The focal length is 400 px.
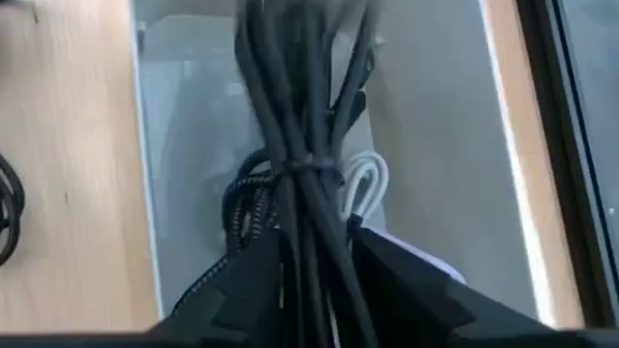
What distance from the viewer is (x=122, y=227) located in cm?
17.8

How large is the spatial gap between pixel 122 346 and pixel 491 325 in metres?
0.052

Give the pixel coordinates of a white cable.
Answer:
(370, 184)

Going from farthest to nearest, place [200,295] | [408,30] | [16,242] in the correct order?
[408,30]
[16,242]
[200,295]

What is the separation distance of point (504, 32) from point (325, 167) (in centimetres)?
24.0

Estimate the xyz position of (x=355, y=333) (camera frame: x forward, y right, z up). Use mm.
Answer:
(82, 9, -33)

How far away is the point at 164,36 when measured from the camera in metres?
0.193

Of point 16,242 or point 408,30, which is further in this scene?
point 408,30

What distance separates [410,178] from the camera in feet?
0.731

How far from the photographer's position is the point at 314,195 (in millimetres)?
93

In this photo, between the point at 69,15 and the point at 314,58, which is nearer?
the point at 314,58

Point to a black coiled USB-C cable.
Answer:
[299,99]

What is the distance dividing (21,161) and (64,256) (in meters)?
0.046

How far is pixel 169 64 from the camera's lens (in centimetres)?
19.2

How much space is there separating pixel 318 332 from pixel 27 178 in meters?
0.153

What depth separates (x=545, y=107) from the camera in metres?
0.282

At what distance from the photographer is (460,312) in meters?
0.065

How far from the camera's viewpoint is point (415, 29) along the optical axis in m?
0.213

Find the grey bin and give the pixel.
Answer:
(441, 110)

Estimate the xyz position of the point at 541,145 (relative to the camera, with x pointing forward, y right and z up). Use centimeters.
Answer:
(28.2, 15.7, 1.9)
